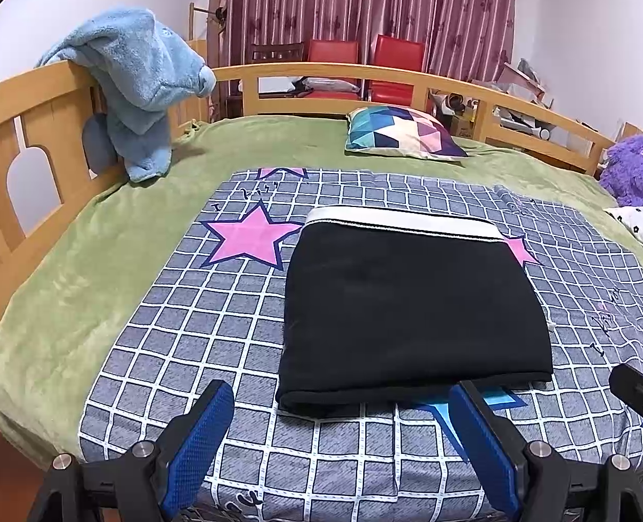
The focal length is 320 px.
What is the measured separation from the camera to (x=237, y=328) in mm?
344

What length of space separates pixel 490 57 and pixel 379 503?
303.8cm

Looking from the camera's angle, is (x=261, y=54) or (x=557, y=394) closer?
(x=557, y=394)

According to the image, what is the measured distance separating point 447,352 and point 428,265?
0.413 feet

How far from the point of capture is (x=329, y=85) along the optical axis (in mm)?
1915

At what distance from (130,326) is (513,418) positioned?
45.7cm

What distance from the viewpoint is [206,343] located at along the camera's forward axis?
1.064ft

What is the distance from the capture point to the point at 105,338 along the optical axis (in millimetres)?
320

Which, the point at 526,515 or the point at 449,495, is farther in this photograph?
the point at 449,495

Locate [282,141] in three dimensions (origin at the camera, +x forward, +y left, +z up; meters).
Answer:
(0.967, 0.131, 0.391)

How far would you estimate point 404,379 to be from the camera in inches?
10.34

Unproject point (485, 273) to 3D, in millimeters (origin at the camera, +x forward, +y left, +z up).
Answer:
(367, -211, -12)

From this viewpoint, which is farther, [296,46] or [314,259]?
[296,46]

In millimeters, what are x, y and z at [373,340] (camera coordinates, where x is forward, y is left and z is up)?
(289, -49, -75)

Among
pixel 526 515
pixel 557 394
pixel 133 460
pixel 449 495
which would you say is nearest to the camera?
pixel 526 515

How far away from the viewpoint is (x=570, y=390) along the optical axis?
0.273 m

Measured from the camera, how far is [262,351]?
0.320 meters

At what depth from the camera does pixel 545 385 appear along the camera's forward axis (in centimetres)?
28.3

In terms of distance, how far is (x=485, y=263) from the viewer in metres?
0.381

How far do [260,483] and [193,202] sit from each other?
1.817 ft

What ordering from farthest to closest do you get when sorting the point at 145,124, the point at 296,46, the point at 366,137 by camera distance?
1. the point at 296,46
2. the point at 366,137
3. the point at 145,124

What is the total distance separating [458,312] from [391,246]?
0.125 meters

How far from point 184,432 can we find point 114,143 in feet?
2.869
